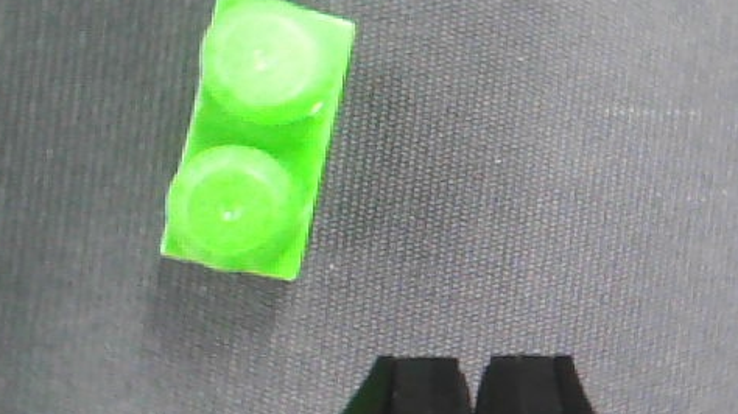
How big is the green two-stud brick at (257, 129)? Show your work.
Real span ≈ 6.1 cm
Edge pixels: (225, 270), (288, 1)
Span in the image = √((288 - 225)² + (270 - 1)²) = 276 px
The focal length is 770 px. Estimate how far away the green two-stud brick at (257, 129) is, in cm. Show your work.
Depth = focal length · real span / span in the image = 770 · 6.1 / 276 = 17.0 cm
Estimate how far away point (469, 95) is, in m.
0.227
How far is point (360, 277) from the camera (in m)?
0.225
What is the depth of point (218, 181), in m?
0.166
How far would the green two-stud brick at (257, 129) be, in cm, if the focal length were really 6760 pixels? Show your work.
Depth = focal length · real span / span in the image = 6760 · 6.1 / 276 = 149.4 cm
